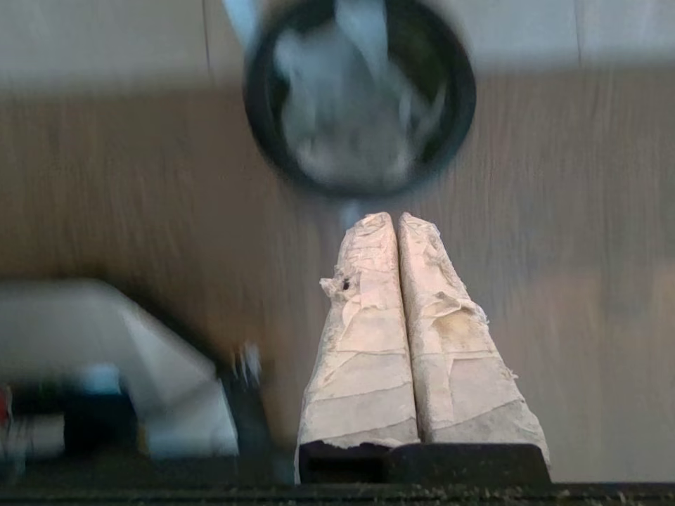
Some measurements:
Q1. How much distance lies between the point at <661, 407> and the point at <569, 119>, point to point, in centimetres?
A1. Best guess: 54 cm.

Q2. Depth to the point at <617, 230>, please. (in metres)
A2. Roughly 0.78 m.

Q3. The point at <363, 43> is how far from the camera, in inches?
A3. Approximately 18 in.

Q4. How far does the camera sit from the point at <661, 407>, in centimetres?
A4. The point at <661, 407> sits about 79 cm away.

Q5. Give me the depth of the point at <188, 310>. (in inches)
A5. It's about 29 in away.

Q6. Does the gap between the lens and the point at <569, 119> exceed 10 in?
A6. yes

